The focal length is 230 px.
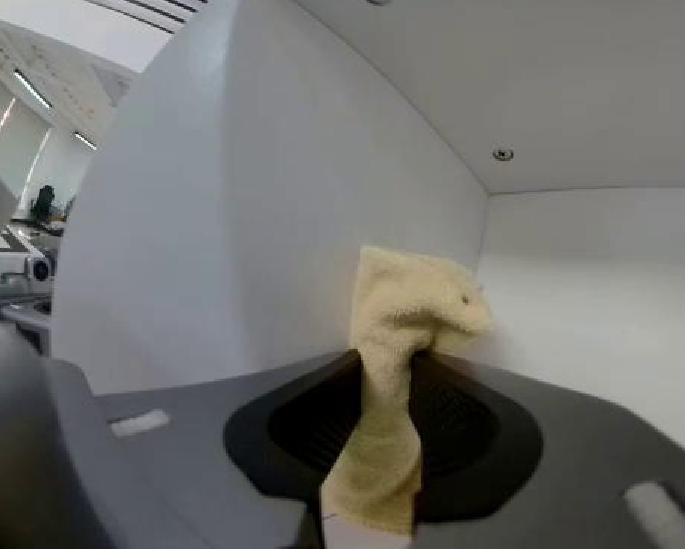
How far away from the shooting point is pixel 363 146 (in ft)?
0.334

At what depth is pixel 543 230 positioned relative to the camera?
0.437ft

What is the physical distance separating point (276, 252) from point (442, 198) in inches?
4.58

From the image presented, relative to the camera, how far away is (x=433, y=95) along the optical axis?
0.098 m

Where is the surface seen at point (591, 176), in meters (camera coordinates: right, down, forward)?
(0.172, -0.065, 0.090)

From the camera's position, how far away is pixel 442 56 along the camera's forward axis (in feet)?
0.235

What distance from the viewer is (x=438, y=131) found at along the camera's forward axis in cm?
12.5

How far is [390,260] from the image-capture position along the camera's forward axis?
0.100m

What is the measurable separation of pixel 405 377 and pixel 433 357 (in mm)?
19

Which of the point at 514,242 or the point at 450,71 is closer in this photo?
the point at 450,71

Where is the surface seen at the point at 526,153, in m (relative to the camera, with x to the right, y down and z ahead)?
(0.122, -0.080, 0.107)

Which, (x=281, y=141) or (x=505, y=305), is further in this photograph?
(x=505, y=305)

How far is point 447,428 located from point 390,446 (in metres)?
0.052

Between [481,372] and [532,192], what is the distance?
0.169m

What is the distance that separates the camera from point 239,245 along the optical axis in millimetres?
83

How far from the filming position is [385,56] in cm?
8.4

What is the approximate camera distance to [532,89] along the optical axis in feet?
0.208

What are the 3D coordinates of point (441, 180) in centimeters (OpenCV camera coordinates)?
(6.7, -6.5, 13.7)

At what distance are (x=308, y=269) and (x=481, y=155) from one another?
5.76 inches

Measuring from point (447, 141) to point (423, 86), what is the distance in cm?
5.0

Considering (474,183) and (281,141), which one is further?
(474,183)
